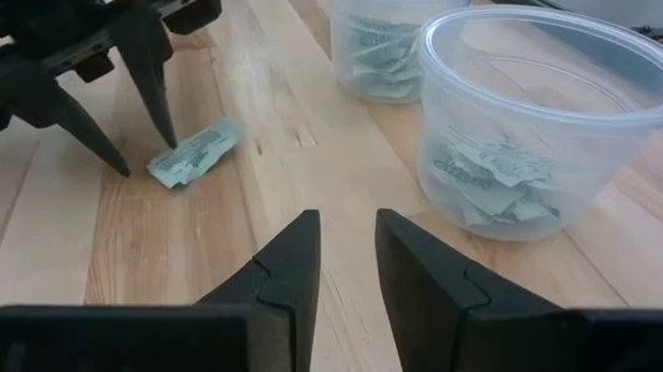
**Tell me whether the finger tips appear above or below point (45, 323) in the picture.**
Above.

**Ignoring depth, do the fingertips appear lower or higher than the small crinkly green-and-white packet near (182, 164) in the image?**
Lower.

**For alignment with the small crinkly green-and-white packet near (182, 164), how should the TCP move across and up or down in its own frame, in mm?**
left: 87 / down: 36

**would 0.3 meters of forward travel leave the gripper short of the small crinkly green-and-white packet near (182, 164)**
No.

